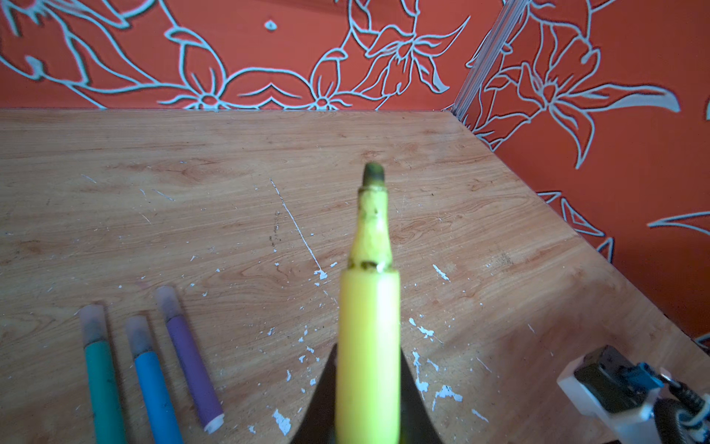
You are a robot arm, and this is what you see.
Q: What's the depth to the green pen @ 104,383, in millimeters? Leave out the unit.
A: 197
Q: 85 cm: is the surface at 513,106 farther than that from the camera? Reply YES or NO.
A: NO.
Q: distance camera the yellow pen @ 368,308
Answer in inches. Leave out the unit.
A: 2.4
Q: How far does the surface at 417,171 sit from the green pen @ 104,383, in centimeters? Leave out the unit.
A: 49.6
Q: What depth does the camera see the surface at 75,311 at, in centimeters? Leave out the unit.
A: 23.0
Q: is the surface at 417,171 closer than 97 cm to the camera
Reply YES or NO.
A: YES.
